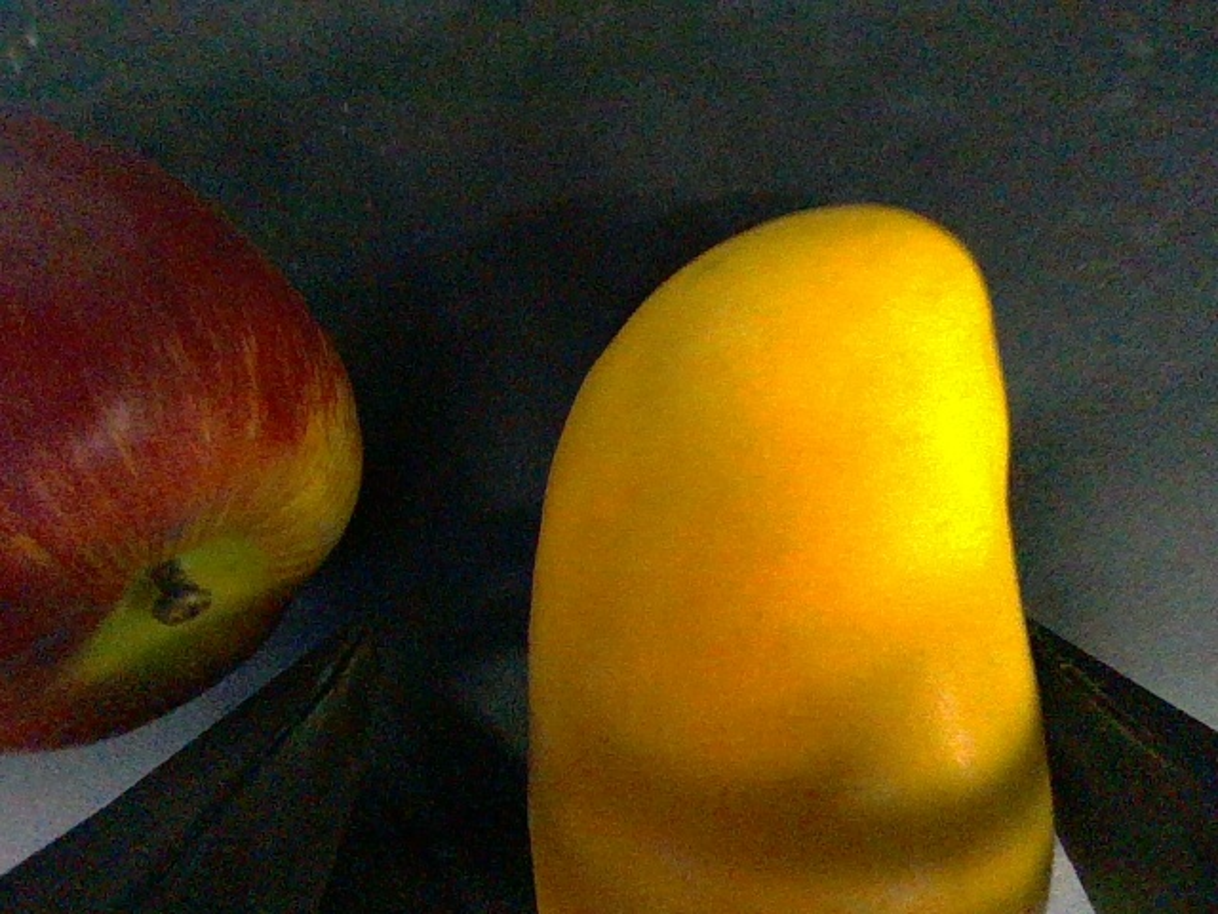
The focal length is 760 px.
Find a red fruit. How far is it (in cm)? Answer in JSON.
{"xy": [153, 438], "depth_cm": 7.8}
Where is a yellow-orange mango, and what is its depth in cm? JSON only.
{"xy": [790, 572], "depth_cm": 7.0}
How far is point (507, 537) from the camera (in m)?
0.123
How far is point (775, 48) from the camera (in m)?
0.119
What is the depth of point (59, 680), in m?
0.080
